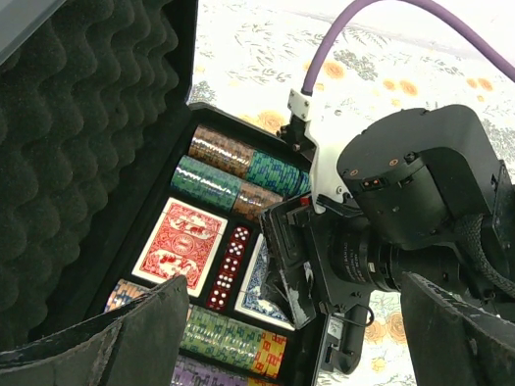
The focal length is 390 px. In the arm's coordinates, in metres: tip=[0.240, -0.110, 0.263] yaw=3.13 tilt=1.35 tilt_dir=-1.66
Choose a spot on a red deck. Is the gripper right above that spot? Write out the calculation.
Red deck: at (180, 248)
Spot straight below the gripper: (207, 364)
Error right in the image ≈ -0.036 m
Error up in the image ≈ 0.111 m
Image right, in the arm's axes = (cos(yaw), sin(yaw)) = (cos(3.13), sin(3.13)) = (-1.000, 0.012)
Image up, in the arm's axes = (-sin(yaw), cos(yaw)) = (-0.012, -1.000)
Move = error right × image right + error up × image up = -0.036 × (-1.000, 0.012) + 0.111 × (-0.012, -1.000) = (0.035, -0.111) m
Target = tip + move = (0.240, -0.110) + (0.035, -0.111) = (0.275, -0.221) m
Distance to move = √(0.035² + (-0.111)²) = 0.116 m
Lined up (within 0.02 m)? 0.116 ≥ 0.02, so no
